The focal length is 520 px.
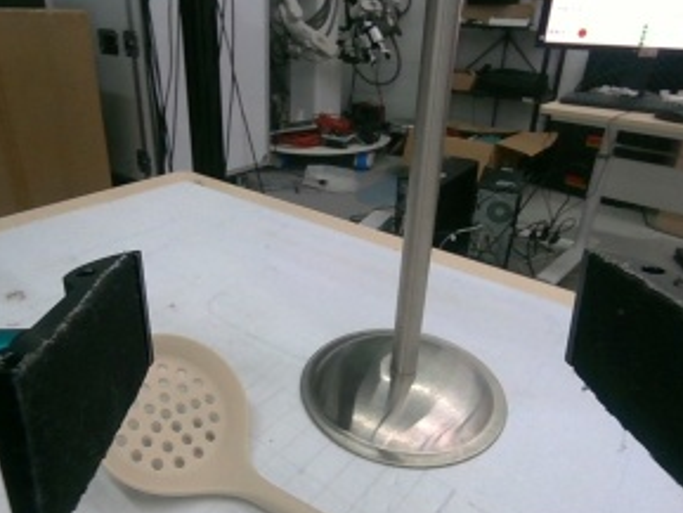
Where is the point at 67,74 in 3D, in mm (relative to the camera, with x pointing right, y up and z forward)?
(-1020, 678, 1833)

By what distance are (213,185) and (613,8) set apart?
1234 millimetres

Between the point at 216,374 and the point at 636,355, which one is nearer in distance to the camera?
the point at 636,355

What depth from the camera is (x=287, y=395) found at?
366mm

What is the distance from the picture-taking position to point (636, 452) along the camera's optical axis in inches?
13.31

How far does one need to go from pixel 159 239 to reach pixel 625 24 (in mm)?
1402

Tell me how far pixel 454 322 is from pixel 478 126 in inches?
107.29

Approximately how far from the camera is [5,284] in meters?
0.489

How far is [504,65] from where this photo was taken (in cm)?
305.4

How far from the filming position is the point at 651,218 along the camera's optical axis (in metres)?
2.369

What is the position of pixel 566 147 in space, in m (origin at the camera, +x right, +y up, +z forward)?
(1.110, 0.541, 2.634)

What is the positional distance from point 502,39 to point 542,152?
928 millimetres

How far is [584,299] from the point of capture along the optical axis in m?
0.096

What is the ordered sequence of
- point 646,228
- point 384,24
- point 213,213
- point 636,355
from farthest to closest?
point 384,24 > point 646,228 > point 213,213 > point 636,355

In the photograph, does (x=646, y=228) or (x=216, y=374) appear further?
(x=646, y=228)

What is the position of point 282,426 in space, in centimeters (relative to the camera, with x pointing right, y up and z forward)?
(-4.0, -11.3, 33.9)

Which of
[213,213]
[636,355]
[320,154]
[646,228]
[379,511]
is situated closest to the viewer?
[636,355]

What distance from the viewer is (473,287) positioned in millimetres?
526

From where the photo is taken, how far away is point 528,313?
484 mm

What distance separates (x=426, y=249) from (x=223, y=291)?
24.2 cm

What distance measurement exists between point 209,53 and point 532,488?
1449 mm

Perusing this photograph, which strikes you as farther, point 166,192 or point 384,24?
point 384,24

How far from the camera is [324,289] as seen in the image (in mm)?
506
